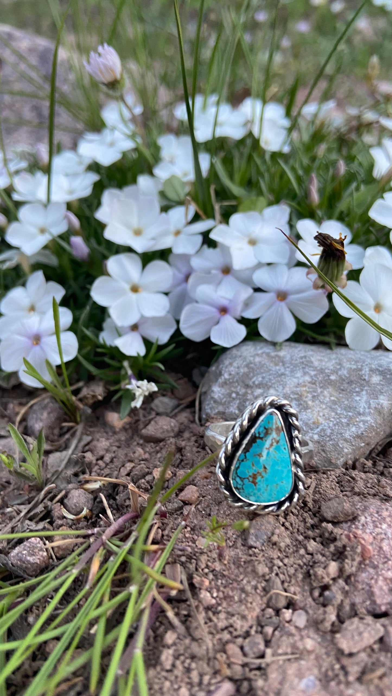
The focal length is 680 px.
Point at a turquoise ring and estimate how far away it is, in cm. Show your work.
Location: (261, 457)
Edges: (259, 399), (263, 513)
Apparent size = sqrt((263 - 259)^2 + (513 - 399)^2) = 114 px
Physical size ≈ 2.5 cm
Depth = focal length * physical size / apparent size = 680 * 2.5 / 114 = 14.9 cm
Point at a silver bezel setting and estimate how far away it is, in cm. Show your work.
Location: (243, 435)
Edges: (255, 511), (270, 396)
Apparent size = sqrt((270 - 255)^2 + (511 - 396)^2) = 116 px
Physical size ≈ 2.5 cm
Depth = focal length * physical size / apparent size = 680 * 2.5 / 116 = 14.7 cm
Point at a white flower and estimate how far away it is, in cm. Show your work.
Location: (284, 301)
Edges: (246, 317), (322, 290)
Apparent size = sqrt((322 - 246)^2 + (317 - 290)^2) = 81 px
Physical size ≈ 2.2 cm
Depth = focal length * physical size / apparent size = 680 * 2.2 / 81 = 18.5 cm
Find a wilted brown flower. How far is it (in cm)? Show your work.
Location: (331, 261)
Edges: (330, 235), (331, 291)
Apparent size = sqrt((331 - 330)^2 + (291 - 235)^2) = 56 px
Physical size ≈ 1.4 cm
Depth = focal length * physical size / apparent size = 680 * 1.4 / 56 = 17.0 cm
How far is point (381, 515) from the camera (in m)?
0.147
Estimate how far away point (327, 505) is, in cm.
15.0
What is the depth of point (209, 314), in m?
0.189
